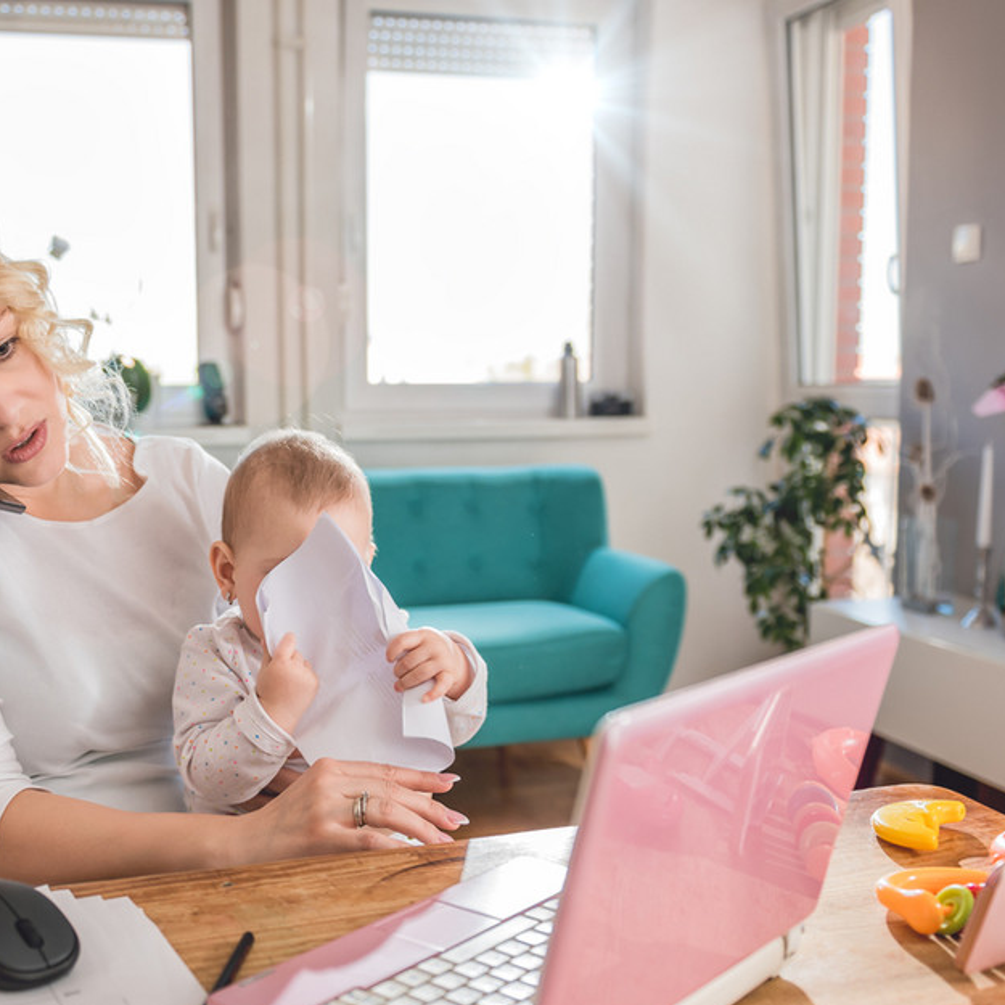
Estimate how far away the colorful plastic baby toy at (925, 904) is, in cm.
73.3
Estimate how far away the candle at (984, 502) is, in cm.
275.2
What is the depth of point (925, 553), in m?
2.95
